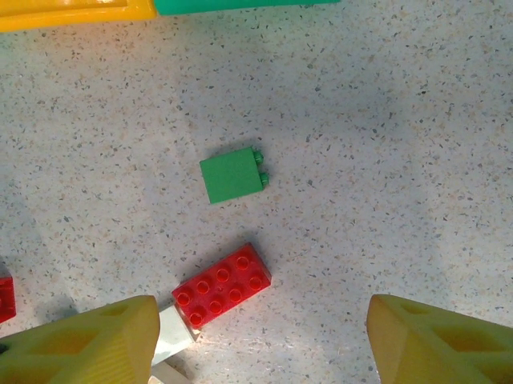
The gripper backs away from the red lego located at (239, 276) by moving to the right.
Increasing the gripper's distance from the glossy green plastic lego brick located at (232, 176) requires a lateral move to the right.
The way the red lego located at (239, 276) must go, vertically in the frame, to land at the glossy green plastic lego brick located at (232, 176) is up.
